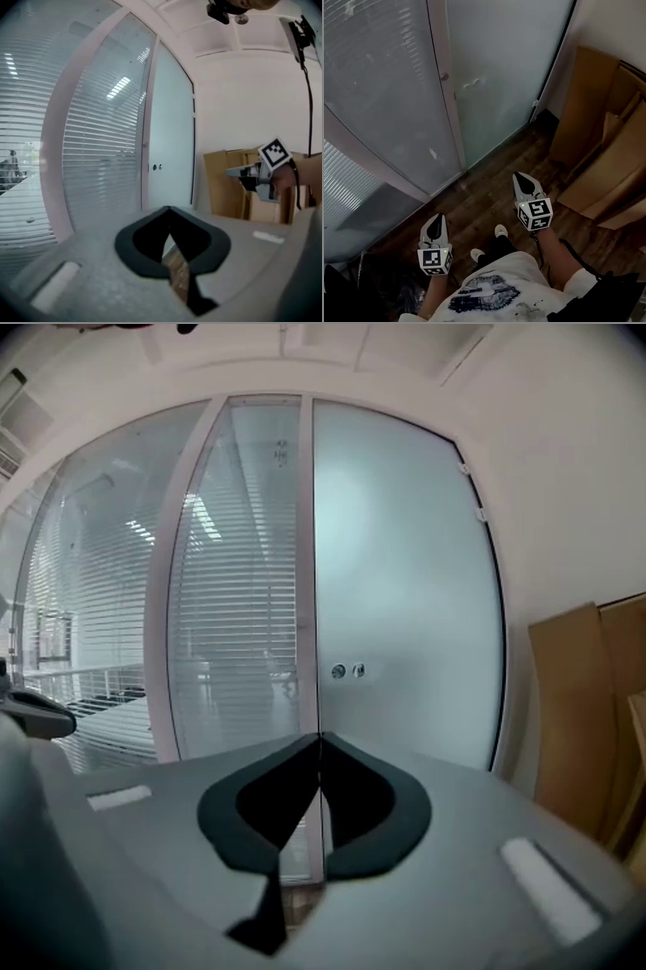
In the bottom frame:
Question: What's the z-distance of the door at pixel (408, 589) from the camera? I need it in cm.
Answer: Estimated at 56.9 centimeters.

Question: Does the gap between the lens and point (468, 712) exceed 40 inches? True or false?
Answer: false

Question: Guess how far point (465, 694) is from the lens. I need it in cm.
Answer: Depth: 61.1 centimeters.

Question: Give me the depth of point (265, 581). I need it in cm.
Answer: It's 49.0 centimeters away.

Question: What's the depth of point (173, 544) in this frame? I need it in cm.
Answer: 42.2 centimeters or so.

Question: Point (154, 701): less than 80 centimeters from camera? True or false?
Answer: true

